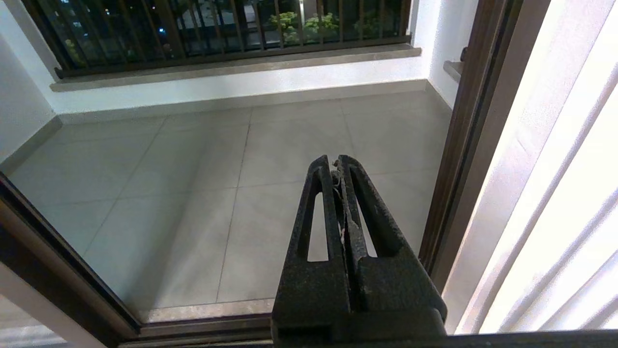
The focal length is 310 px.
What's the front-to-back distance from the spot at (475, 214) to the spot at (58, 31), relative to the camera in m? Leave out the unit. 1.43
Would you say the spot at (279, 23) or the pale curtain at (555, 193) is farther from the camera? spot at (279, 23)
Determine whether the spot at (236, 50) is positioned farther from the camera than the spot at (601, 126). yes
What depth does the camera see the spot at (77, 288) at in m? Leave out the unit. 0.86
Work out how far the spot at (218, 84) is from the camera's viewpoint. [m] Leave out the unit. 2.20
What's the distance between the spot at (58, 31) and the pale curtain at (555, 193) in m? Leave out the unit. 2.81
